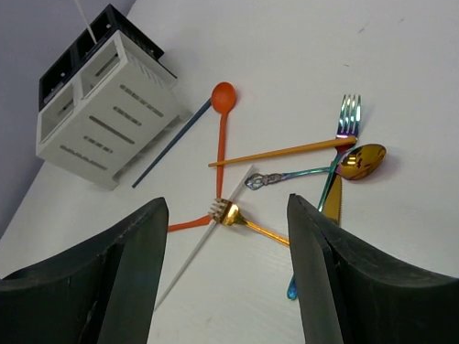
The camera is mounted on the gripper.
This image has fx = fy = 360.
Would the right arm have the shorter reach to the iridescent fork located at (x=348, y=113), if arms stood at the photo's left and right edges?
Answer: yes
Picture this frame reflected across its horizontal center line. On which side of the orange stick located at (x=279, y=152), left or right, does the dark stick located at (x=169, y=145) land?
Answer: left
With one ping from a sonar on the camera, would it pick up the echo off the dark stick located at (x=169, y=145) before the one off the gold spoon located at (x=362, y=161)?
Answer: no
Would the orange stick located at (x=279, y=152) have a bigger row number than the pale white utensil located at (x=198, y=246) in an image array where row 0 is the top?
Answer: no
After rotating the image 180 degrees, is the iridescent fork located at (x=348, y=113) on the left or right of the dark stick located at (x=169, y=145)?
Answer: left
If a sideways scanning beam hits the pale white utensil located at (x=198, y=246) after the orange stick located at (x=279, y=152), is it travelling toward the right or left?
Answer: left
